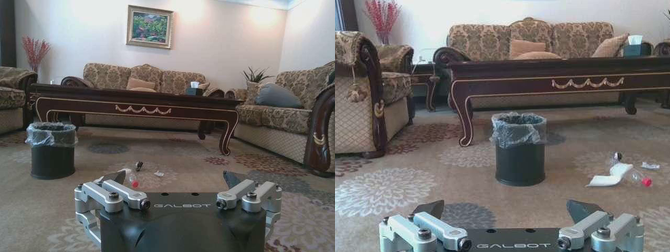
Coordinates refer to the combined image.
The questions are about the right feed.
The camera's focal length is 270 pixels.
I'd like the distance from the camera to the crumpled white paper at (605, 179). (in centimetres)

110.8 cm

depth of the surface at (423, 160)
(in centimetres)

145.4 cm

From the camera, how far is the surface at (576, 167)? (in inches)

51.8 in

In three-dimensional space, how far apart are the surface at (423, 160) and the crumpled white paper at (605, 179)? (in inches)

36.6 in

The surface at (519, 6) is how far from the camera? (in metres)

3.574 m

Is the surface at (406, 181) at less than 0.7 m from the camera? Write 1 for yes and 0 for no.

0

